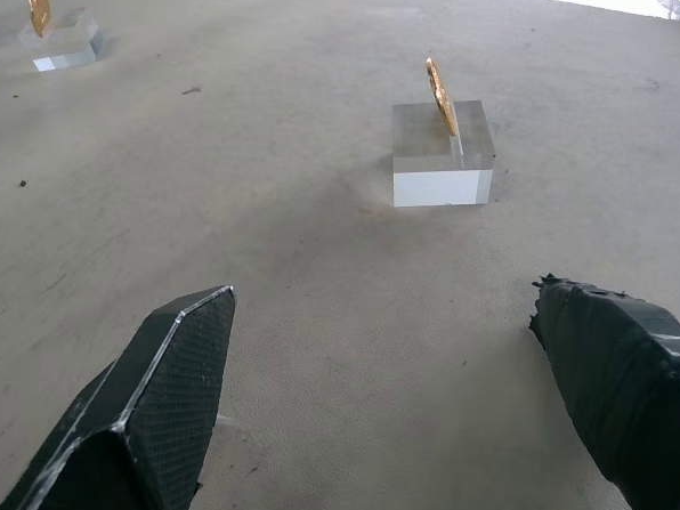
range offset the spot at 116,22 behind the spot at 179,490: 8.4 inches
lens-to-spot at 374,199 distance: 5.7 inches
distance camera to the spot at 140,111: 7.9 inches
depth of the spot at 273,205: 5.8 inches
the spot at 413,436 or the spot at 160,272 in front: The spot at 413,436
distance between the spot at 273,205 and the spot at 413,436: 3.3 inches
